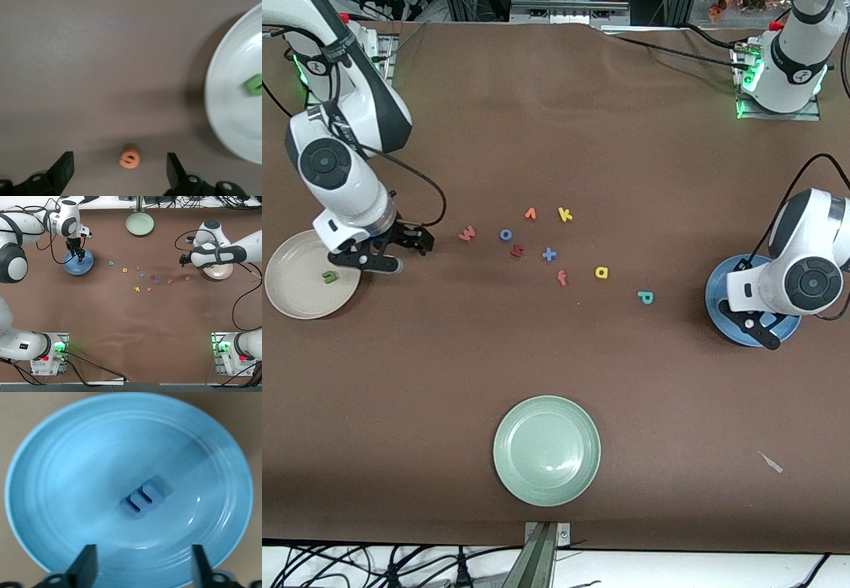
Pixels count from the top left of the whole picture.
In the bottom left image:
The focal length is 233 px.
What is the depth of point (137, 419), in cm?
17.3
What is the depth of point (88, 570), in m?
0.142
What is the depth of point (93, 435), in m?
0.176
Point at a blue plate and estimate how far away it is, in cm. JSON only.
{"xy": [55, 471], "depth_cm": 18.5}
